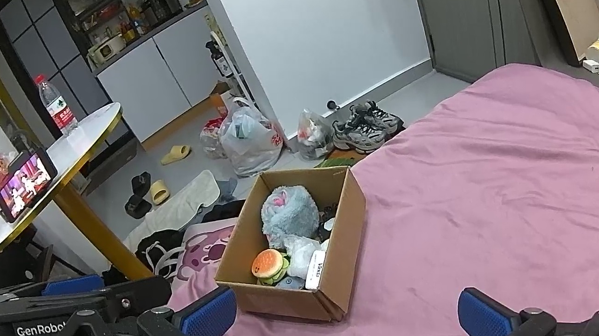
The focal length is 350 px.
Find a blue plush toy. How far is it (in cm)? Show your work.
Pixel: (288, 211)
Edge pixels: (262, 225), (315, 203)
Size in pixels = sqrt((315 - 262)**2 + (225 - 203)**2) = 57 px
Real size ~ 8.3 cm
Depth = focal length * real size / size in pixels = 350 * 8.3 / 57 = 51.0 cm
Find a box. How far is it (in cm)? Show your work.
Pixel: (329, 186)
Edge pixels: (234, 229), (358, 248)
Size in pixels = sqrt((358 - 234)**2 + (248 - 229)**2) = 125 px
Real size ~ 17.5 cm
Depth = focal length * real size / size in pixels = 350 * 17.5 / 125 = 49.0 cm
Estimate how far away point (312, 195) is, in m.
0.533
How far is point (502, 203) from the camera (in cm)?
45.7
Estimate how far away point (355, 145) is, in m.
1.375
